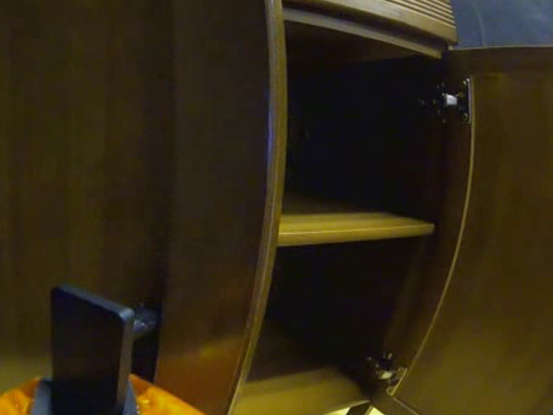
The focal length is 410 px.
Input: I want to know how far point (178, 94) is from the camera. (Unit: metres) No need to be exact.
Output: ~0.13 m
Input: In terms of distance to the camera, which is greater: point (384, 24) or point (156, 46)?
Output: point (384, 24)
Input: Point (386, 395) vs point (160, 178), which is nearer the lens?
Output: point (160, 178)
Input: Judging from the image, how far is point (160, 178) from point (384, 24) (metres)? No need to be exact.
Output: ~0.34 m
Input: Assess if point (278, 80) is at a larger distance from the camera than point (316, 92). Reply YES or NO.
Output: NO
